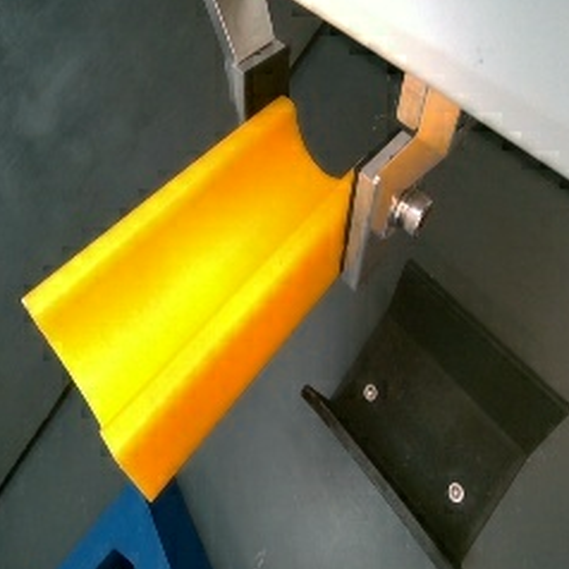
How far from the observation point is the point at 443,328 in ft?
0.87

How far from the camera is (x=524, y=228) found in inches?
11.35

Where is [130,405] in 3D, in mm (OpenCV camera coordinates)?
(-36, 21, 86)

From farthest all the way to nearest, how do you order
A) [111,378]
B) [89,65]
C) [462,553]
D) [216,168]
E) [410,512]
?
[89,65] → [462,553] → [410,512] → [216,168] → [111,378]

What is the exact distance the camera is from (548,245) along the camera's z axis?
11.02 inches

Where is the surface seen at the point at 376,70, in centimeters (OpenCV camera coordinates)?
(9.1, -15.8, 36.8)

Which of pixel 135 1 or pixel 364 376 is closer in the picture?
pixel 364 376

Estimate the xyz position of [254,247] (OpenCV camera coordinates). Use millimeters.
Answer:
(-10, -9, 122)

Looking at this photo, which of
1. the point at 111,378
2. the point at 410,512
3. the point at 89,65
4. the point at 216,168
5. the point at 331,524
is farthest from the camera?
the point at 89,65

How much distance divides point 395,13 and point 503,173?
0.28 m

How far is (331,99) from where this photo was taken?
37.7 centimetres

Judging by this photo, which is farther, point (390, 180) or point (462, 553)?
point (462, 553)

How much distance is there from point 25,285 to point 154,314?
333 millimetres

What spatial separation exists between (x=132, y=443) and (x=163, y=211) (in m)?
0.05

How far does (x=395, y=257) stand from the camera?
0.32m

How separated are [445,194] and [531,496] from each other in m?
0.18

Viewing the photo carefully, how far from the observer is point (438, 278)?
0.985 feet

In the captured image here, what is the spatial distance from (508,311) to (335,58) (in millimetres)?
249

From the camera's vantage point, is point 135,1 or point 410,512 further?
point 135,1

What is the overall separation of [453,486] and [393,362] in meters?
0.07

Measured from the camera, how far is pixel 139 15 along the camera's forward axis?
13.55 inches

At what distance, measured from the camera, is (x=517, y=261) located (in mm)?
284

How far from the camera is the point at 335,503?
0.932 feet
